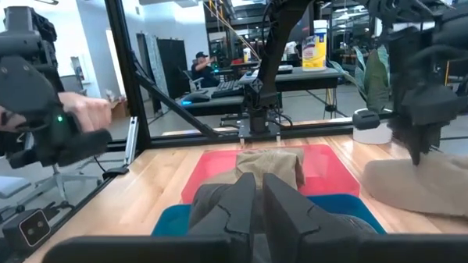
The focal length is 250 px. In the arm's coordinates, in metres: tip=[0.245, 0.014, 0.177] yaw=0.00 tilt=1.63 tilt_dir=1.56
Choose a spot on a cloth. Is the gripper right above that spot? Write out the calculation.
Cloth: pixel (439, 186)
Going straight down, the gripper lands: below the picture
Offset right in the picture ≈ 0.285 m
Offset up in the picture ≈ 0.240 m
Picture right, in the arm's axes = (cos(yaw), sin(yaw)) = (cos(0.00), sin(0.00)) = (1.000, 0.000)
Picture up, in the arm's axes = (-sin(yaw), cos(yaw)) = (0.000, 1.000)
Move = offset right × picture right + offset up × picture up = 0.285 × (1.000, 0.000) + 0.240 × (0.000, 1.000) = (0.285, 0.240) m
New position = tip + move = (0.245, 0.014) + (0.285, 0.240) = (0.530, 0.254) m
Length of the move = √(0.285² + 0.240²) = 0.373 m
Lined up (within 0.02 m)? 0.373 ≥ 0.02, so no
